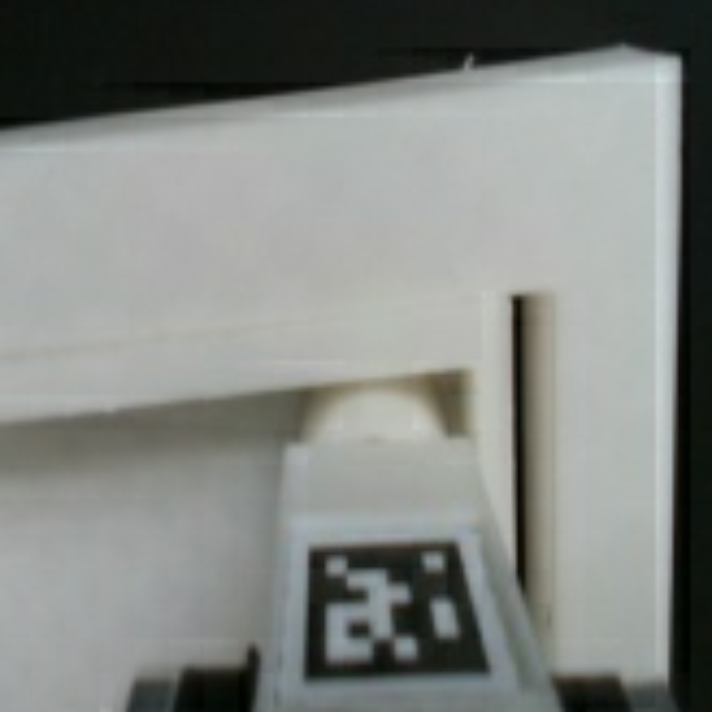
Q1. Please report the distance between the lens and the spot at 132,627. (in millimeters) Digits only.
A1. 159

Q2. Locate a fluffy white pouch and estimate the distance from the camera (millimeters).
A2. fluffy white pouch not found

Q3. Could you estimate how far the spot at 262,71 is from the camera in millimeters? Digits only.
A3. 140

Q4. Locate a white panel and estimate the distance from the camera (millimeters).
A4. 249,288, 118 mm

